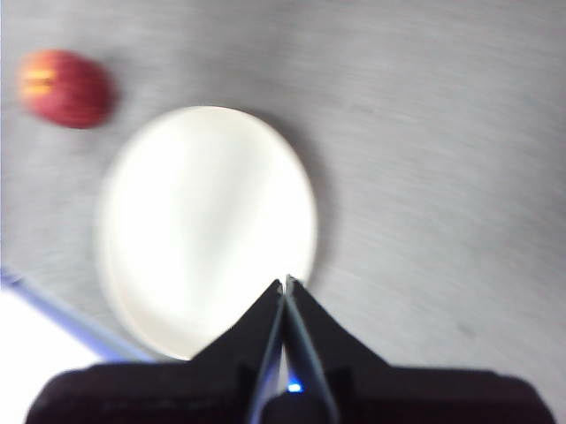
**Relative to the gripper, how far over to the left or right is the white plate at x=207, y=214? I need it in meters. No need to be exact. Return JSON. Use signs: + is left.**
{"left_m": 0.07}

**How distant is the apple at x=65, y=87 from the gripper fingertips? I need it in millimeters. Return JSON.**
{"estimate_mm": 329}

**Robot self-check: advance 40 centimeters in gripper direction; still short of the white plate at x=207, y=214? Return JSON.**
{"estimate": false}

